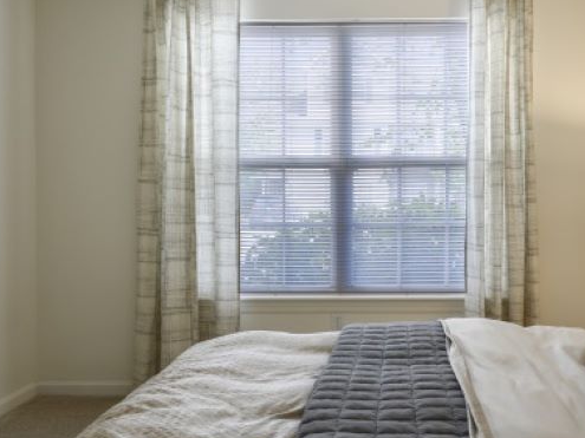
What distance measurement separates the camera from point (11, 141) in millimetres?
3723

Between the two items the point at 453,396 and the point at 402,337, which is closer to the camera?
the point at 453,396

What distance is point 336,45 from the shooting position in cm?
382

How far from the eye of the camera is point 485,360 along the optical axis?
1.76 meters

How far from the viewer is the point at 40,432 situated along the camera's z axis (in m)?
3.28

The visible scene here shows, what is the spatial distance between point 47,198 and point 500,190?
8.61 feet

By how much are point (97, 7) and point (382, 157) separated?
1.88 m

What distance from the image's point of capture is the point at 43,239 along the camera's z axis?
13.0 ft

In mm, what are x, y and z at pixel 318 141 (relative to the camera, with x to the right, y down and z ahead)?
(163, -464, 3860)

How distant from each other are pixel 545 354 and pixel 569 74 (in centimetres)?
230

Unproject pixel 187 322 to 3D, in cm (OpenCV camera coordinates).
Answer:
(-58, 59, 374)

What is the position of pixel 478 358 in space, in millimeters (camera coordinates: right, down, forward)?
(520, 389, 1777)

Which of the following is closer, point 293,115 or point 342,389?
point 342,389

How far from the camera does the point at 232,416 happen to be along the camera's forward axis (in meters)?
1.53

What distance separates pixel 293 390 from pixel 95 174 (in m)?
2.60

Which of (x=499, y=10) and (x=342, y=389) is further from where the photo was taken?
(x=499, y=10)

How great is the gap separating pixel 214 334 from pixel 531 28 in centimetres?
249

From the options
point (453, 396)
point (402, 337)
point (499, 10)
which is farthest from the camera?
point (499, 10)

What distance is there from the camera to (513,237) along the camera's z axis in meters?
3.56

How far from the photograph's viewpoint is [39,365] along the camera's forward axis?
3.97m

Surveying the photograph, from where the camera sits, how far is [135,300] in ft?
12.7

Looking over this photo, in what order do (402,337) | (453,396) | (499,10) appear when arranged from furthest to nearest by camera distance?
(499,10), (402,337), (453,396)

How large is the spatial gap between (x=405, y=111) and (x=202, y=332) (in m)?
1.74
